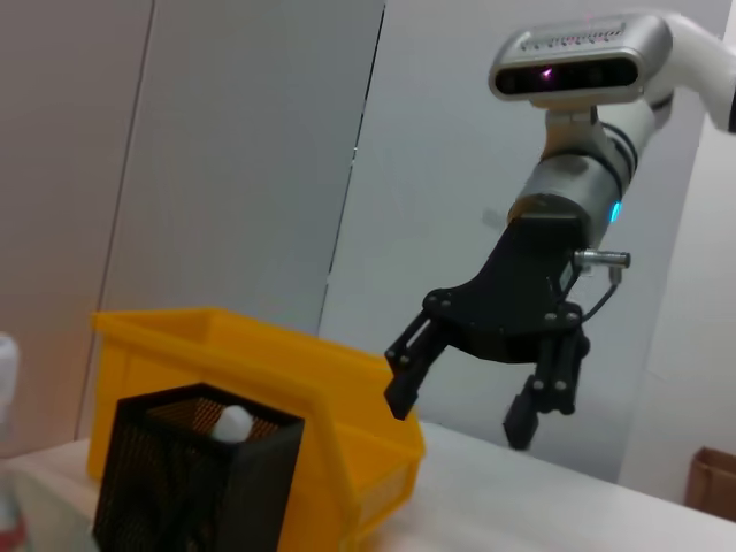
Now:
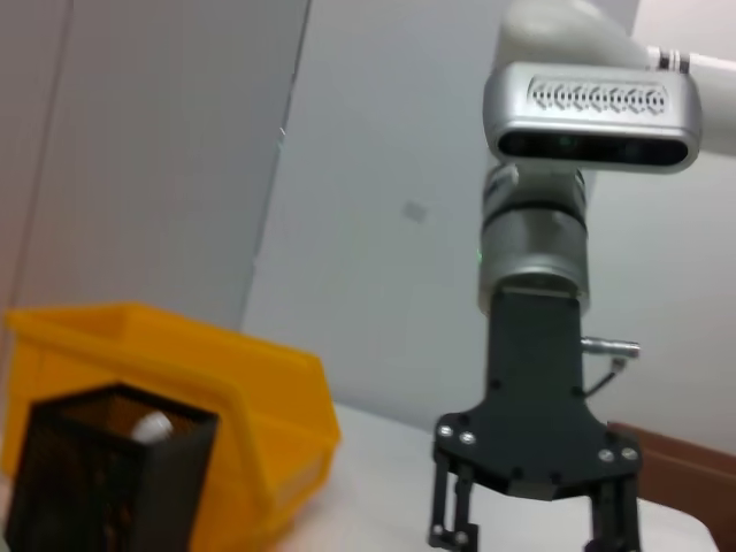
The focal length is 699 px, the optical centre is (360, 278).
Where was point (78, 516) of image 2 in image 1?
[163, 519]
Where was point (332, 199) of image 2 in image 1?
[413, 207]
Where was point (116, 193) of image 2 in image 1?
[200, 200]
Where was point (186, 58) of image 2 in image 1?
[269, 65]
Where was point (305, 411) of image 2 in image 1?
[389, 420]
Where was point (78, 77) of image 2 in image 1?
[165, 84]
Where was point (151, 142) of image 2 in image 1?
[234, 149]
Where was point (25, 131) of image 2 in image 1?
[114, 137]
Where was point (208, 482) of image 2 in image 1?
[292, 489]
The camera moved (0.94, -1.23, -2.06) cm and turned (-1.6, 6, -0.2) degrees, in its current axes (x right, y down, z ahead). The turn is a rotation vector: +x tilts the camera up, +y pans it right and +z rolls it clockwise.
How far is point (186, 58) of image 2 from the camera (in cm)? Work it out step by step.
Same point in image 1: (269, 65)
Lens distortion: small
Without the rotation = (269, 65) rotated by (1.6, -6, 0.2) degrees = (193, 39)
Shift in y = 39 - 58 = -19 px
Pixels from centre = 39 - 278 = -239 px
Depth = (focal length * move down - pixels from centre * move ahead) / shift = (699 * (-1.23) - (-239) * (-2.06)) / (-19) = (-859.77 - 492.34) / (-19) = -1352.11 / (-19) = 71.2 cm
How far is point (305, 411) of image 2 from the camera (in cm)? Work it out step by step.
Same point in image 1: (389, 420)
Lens distortion: small
Without the rotation = (389, 420) rotated by (1.6, -6, 0.2) degrees = (315, 400)
Shift in y = 400 - 411 = -11 px
Pixels from centre = 400 - 278 = 122 px
Depth = (focal length * move down - pixels from centre * move ahead) / shift = (699 * (-1.23) - 122 * (-2.06)) / (-11) = (-859.77 - (-251.32)) / (-11) = -608.45 / (-11) = 55.3 cm
